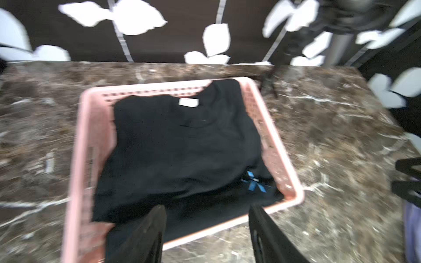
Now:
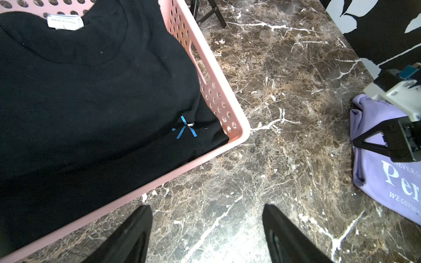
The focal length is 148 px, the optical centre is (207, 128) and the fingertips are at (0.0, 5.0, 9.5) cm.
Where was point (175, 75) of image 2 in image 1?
[246, 141]
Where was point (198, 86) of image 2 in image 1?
[260, 149]
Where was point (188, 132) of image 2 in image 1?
[257, 186]
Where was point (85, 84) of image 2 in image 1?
[192, 140]
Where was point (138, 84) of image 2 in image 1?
[221, 143]
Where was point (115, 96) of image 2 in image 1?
[208, 150]
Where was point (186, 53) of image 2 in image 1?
[255, 127]
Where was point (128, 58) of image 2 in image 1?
[218, 126]
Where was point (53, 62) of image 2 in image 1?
[178, 124]
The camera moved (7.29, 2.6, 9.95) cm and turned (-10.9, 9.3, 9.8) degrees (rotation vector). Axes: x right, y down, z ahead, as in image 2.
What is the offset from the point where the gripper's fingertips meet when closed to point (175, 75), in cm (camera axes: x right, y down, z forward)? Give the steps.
In image 1: (246, 141)
Lens distortion: small
Without the rotation = (246, 141) rotated by (10.9, -9.3, -9.8) degrees = (221, 108)
Parallax in x = 221 − 175 = 46 px
Pixels from centre = 221 − 207 = 14 px
Depth = (focal length × move right − pixels from centre × move ahead) / parallax = (148 × 7.29 − 14 × 9.95) / 46 = (1078.92 − 139.3) / 46 = 939.62 / 46 = 20.4 cm
Right of the camera ≈ -4.5 cm
Down from the camera ≈ -6.9 cm
Offset = (right, down, depth) − fingertips = (-4.5, -6.9, 20.4) − (0.0, 5.0, 9.5) = (-4.5, -11.9, 10.9) cm
Between the fingers? no
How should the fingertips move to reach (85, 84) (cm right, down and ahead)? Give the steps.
In image 1: (192, 140)
Lens distortion: small
Without the rotation = (192, 140) rotated by (10.9, -9.3, -9.8) degrees = (167, 116)
Parallax in x = 167 − 85 = 82 px
Pixels from centre = 167 − 207 = -40 px
Depth = (focal length × move right − pixels from centre × move ahead) / parallax = (148 × 7.29 − (-40) × 9.95) / 82 = (1078.92 − (-398)) / 82 = 1476.92 / 82 = 18.0 cm
Right of the camera ≈ -14.9 cm
Down from the camera ≈ -5.0 cm
Offset = (right, down, depth) − fingertips = (-14.9, -5.0, 18.0) − (0.0, 5.0, 9.5) = (-14.9, -10.0, 8.5) cm
Between the fingers? no
